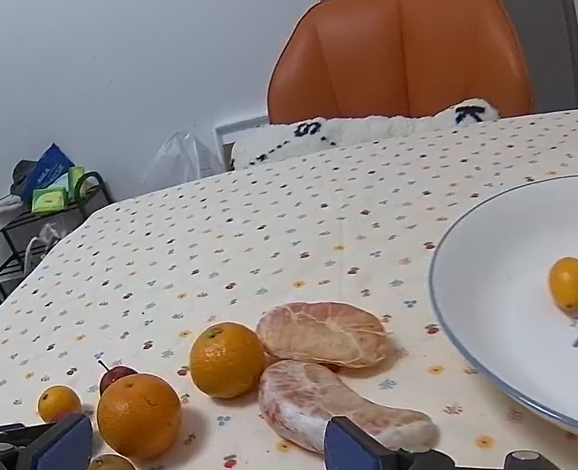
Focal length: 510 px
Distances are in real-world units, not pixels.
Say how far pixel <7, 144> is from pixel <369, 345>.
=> Estimated: 2109 mm.
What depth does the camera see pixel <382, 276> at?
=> Roughly 319 mm.
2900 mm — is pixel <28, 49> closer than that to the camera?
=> Yes.
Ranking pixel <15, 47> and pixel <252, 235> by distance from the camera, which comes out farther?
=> That would be pixel <15, 47>.
